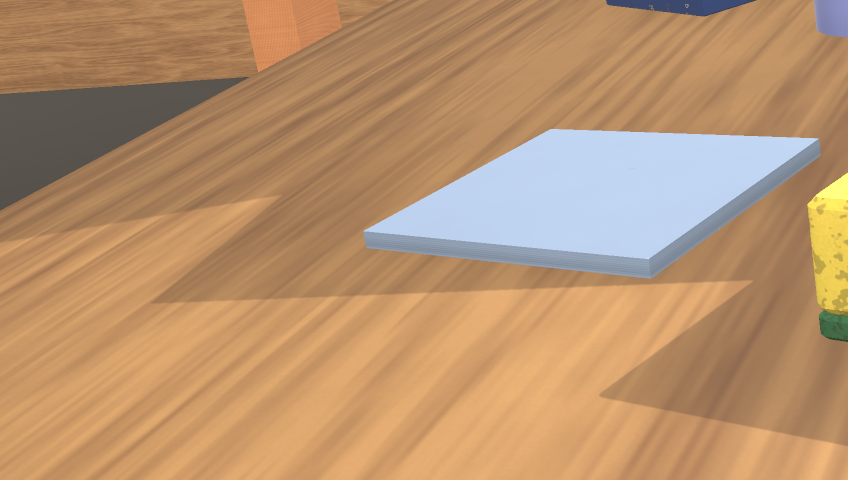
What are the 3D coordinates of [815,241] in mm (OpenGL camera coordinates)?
(87, 0, -334)

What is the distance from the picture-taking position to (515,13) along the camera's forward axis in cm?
76.6

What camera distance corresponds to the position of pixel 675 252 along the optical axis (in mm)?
404

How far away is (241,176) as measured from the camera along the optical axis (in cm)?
56.5

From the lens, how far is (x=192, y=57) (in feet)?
16.14

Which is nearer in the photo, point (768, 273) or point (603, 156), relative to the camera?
point (768, 273)

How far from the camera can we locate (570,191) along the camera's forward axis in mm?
459

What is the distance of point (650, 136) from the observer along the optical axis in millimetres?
498

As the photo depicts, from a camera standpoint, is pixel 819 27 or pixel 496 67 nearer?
pixel 819 27

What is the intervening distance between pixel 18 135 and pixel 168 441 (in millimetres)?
4461

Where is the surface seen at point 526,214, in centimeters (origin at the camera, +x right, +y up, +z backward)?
(3.0, 0.8, -44.6)

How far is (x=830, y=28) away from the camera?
604mm

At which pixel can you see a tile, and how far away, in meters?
(596, 200), 0.446 meters

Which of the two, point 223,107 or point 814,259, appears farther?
point 223,107

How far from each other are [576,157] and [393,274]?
3.52 inches

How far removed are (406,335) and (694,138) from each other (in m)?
0.15

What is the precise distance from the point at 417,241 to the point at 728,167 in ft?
0.32

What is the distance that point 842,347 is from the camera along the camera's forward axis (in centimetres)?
33.7
